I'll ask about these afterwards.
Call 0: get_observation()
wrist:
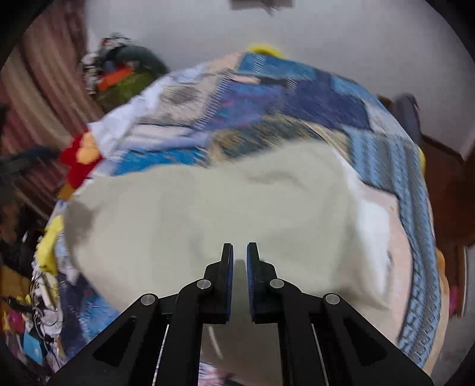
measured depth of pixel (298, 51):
899 millimetres
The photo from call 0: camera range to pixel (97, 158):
466 millimetres
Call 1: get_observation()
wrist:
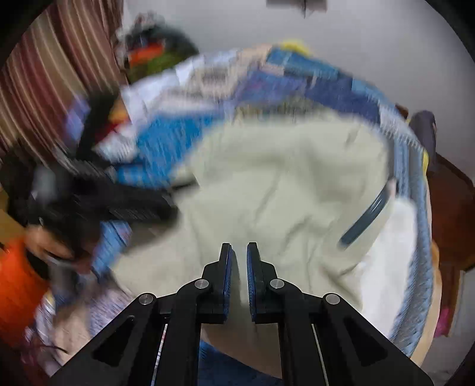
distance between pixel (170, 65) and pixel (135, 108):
1129 millimetres
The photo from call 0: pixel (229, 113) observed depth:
433 millimetres
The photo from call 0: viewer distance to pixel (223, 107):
453 millimetres
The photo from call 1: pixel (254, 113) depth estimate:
317 millimetres
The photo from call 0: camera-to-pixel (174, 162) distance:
337 millimetres
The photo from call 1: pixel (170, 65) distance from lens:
1230 millimetres
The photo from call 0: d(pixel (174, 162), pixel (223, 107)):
230 millimetres
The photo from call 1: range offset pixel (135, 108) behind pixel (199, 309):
475 millimetres
